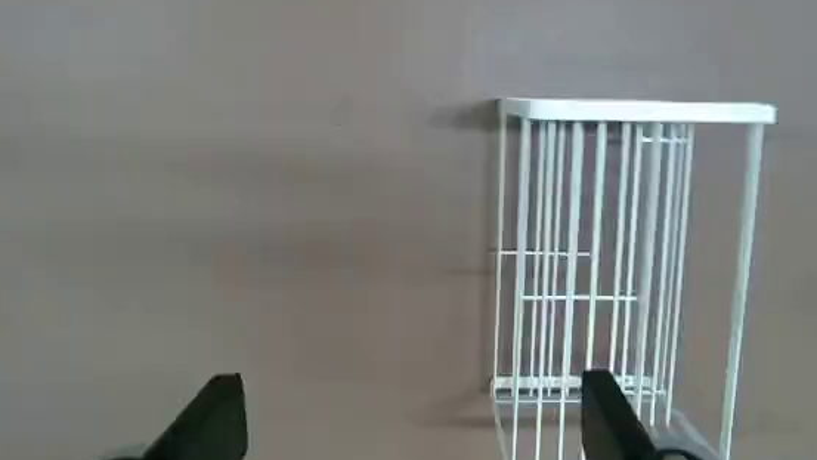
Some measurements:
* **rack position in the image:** (x=636, y=110)
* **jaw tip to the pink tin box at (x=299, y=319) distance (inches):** No pink tin box in view.
